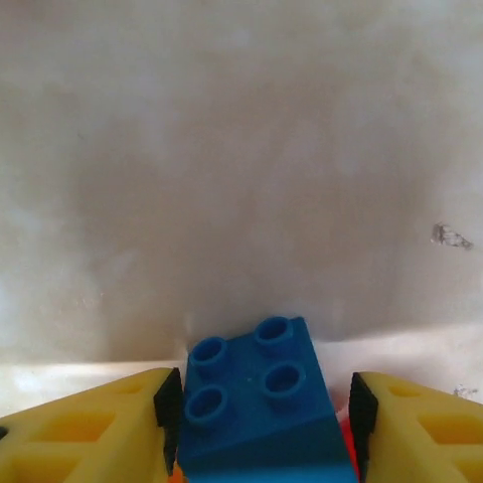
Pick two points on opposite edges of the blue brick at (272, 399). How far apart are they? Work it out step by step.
Physical size ≈ 2.9 cm
Opposite edges: (184, 399), (330, 399)
Apparent size = 330 - 184 = 146 px
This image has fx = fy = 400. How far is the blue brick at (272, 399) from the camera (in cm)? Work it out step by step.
Depth = focal length · physical size / apparent size = 400 · 2.9 / 146 = 7.9 cm
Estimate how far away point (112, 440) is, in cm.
6.0
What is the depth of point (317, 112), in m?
0.08
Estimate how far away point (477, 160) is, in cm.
8.8
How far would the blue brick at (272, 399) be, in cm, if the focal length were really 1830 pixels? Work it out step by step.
Depth = focal length · physical size / apparent size = 1830 · 2.9 / 146 = 36.3 cm
